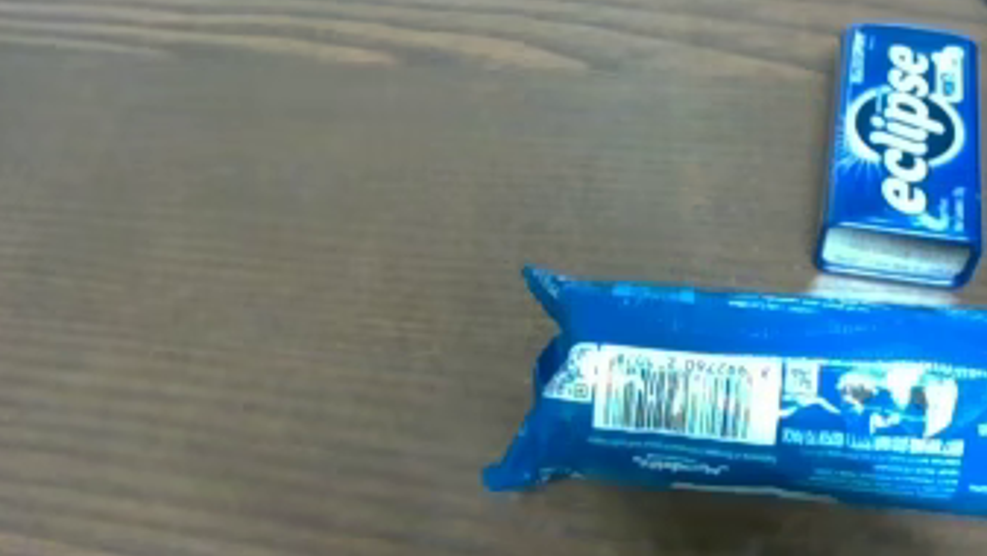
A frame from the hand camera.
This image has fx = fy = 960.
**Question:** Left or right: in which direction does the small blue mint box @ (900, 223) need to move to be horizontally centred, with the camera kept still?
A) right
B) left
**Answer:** B

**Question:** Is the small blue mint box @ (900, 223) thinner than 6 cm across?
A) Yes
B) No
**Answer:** A

